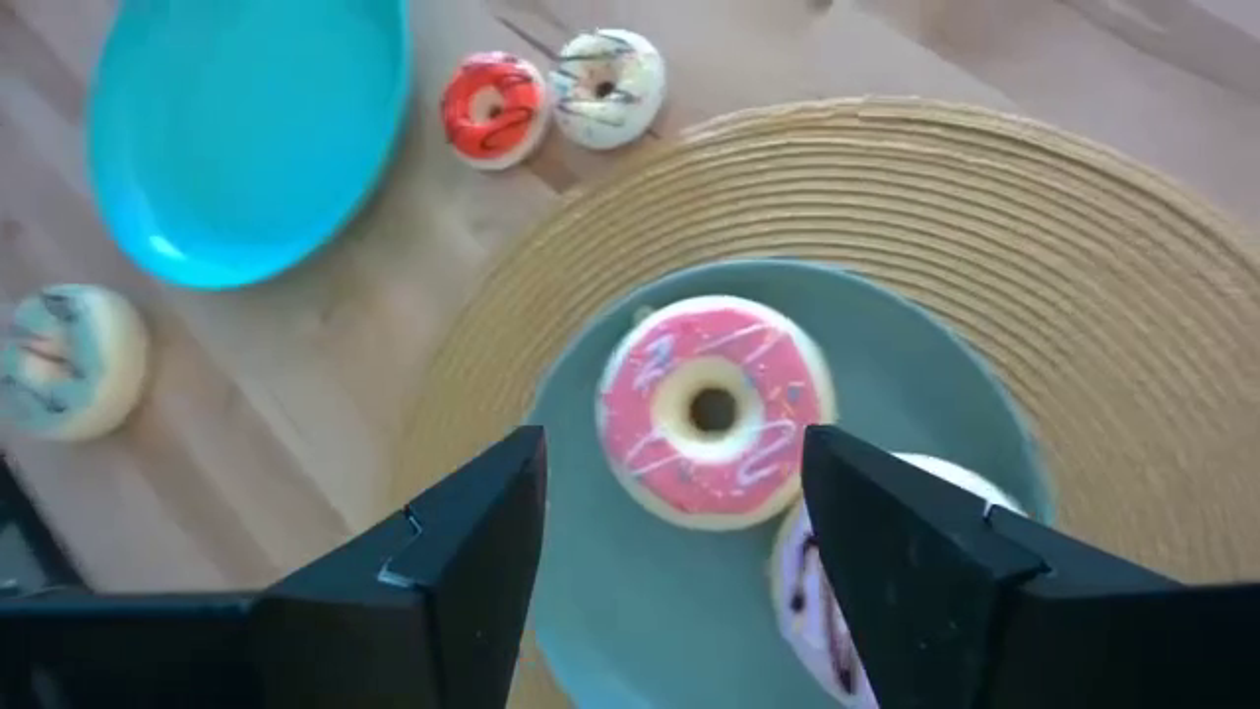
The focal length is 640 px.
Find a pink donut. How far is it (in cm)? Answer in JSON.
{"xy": [711, 410], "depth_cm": 22.7}
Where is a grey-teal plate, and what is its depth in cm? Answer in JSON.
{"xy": [589, 631], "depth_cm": 25.6}
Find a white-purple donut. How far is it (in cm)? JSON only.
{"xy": [812, 589], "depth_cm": 20.4}
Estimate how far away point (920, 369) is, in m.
0.229
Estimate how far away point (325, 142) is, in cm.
31.1
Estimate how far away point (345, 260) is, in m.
0.307
